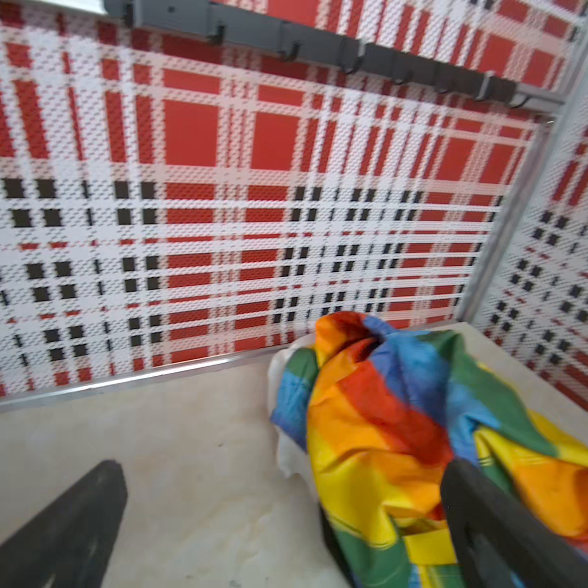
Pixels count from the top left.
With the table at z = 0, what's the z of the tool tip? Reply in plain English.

The tips are 307 mm up.

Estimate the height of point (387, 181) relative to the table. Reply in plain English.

It's 290 mm up.

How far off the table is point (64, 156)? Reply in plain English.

It's 303 mm up.

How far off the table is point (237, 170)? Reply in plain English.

Its height is 296 mm.

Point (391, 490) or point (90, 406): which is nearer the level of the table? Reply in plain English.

It's point (90, 406).

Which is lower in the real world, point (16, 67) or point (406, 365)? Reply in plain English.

It's point (406, 365).

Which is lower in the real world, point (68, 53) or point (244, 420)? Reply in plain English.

It's point (244, 420).

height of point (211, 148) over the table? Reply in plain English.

It's 322 mm up.

